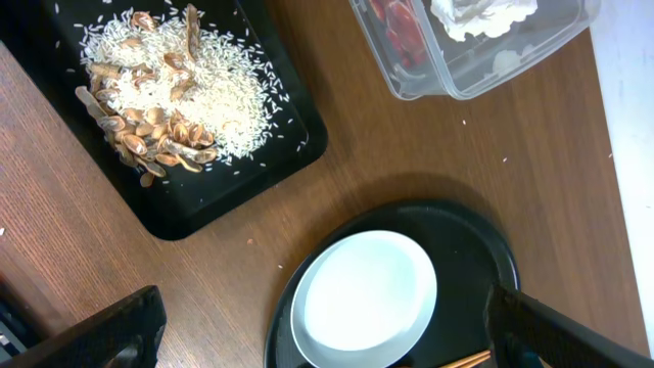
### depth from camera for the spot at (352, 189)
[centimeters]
I'd say 38.4 centimeters.

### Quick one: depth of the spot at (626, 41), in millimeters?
I'd say 424 millimeters.

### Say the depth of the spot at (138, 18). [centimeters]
I'd estimate 28.9 centimeters.

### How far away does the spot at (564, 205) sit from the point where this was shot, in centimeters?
Close to 49.1 centimeters.

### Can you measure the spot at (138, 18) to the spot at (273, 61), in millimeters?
Approximately 122 millimeters.

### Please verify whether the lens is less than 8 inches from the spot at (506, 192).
no

